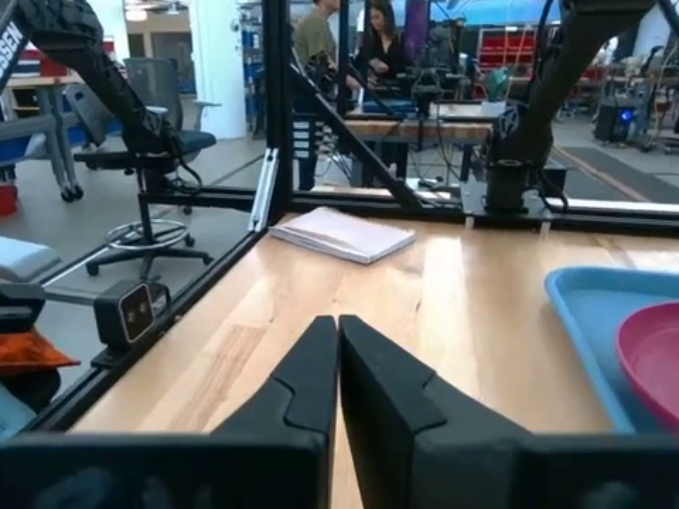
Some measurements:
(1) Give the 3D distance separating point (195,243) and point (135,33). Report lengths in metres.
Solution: 3.250 metres
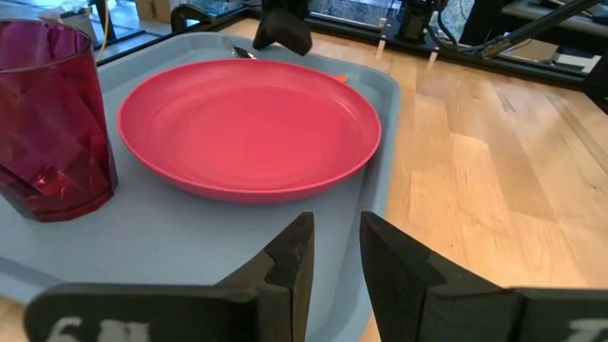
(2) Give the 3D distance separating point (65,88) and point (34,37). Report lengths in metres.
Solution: 0.072 metres
